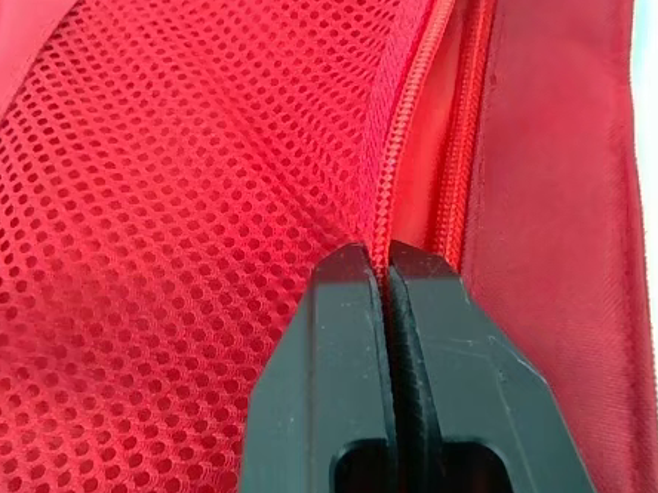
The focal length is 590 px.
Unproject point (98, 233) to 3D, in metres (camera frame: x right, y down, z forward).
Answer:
(-0.048, -0.003, 0.119)

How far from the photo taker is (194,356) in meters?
0.106

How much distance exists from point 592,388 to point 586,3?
0.300ft

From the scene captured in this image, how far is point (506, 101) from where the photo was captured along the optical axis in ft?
0.407

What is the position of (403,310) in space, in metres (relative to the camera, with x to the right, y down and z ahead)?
(0.009, 0.008, 0.074)

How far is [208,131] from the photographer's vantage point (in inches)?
5.09

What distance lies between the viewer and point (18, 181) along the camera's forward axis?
127 millimetres

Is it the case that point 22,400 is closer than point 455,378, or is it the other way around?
point 455,378

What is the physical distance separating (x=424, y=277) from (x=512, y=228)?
4.2cm

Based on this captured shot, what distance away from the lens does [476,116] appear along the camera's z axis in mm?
121

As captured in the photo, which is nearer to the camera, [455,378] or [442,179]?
[455,378]

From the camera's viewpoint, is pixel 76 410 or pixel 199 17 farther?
pixel 199 17

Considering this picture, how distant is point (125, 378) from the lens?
0.349 feet

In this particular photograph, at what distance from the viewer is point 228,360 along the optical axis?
0.345 ft

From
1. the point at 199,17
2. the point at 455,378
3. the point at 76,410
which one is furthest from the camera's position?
the point at 199,17

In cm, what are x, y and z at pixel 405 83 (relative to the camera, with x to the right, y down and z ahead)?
(1.5, -3.3, 11.6)

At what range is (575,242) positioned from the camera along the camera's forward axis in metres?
0.111

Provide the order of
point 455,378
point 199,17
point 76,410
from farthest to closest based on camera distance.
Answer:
1. point 199,17
2. point 76,410
3. point 455,378

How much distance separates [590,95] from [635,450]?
0.239 feet

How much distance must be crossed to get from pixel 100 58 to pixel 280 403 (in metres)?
0.117

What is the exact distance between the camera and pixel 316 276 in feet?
0.266

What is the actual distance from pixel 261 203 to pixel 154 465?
0.051 meters

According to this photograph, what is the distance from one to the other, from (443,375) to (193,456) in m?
0.053
